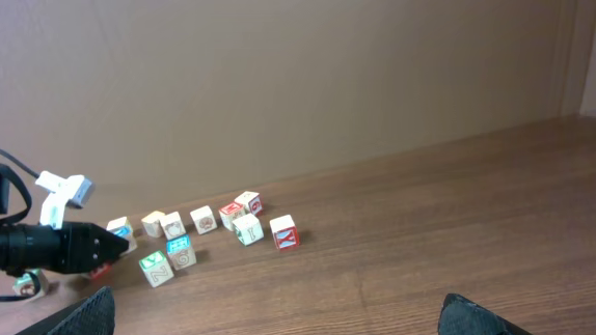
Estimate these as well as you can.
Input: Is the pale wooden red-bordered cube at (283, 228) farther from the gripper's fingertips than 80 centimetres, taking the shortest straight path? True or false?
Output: false
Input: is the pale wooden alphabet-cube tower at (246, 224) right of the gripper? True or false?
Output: false
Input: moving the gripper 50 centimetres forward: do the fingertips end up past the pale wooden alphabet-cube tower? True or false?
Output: true
